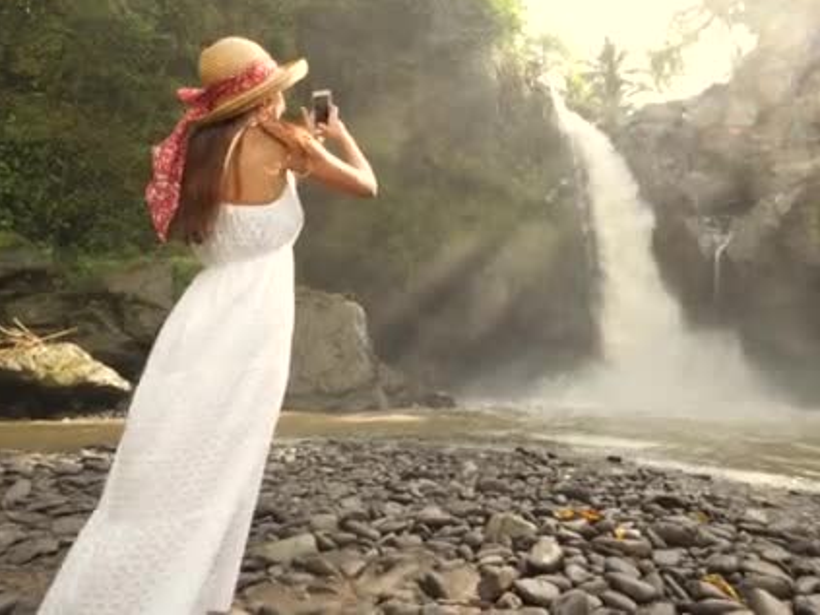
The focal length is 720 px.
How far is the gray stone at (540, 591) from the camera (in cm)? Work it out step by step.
Edge pixels: (514, 587), (560, 595)
Physical size ~ 20.8 cm
Size in the image = sqrt((560 - 514)**2 + (595 - 587)**2) = 47 px
Depth = focal length * physical size / size in the image = 720 * 20.8 / 47 = 318.6 cm
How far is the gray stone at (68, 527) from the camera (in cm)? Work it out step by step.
Edge pixels: (50, 529), (85, 523)
Physical size ~ 20.3 cm
Size in the image = sqrt((85 - 50)**2 + (529 - 523)**2) = 36 px
Depth = focal length * physical size / size in the image = 720 * 20.3 / 36 = 406.0 cm
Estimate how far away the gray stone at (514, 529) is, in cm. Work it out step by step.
Edge pixels: (485, 524), (537, 531)
Physical size ~ 29.2 cm
Size in the image = sqrt((537 - 485)**2 + (531 - 524)**2) = 52 px
Depth = focal length * physical size / size in the image = 720 * 29.2 / 52 = 404.3 cm
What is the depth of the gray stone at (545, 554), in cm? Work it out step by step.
Edge pixels: (527, 554), (563, 554)
Physical size ~ 17.9 cm
Size in the image = 563 - 527 = 36 px
Depth = focal length * physical size / size in the image = 720 * 17.9 / 36 = 358.0 cm
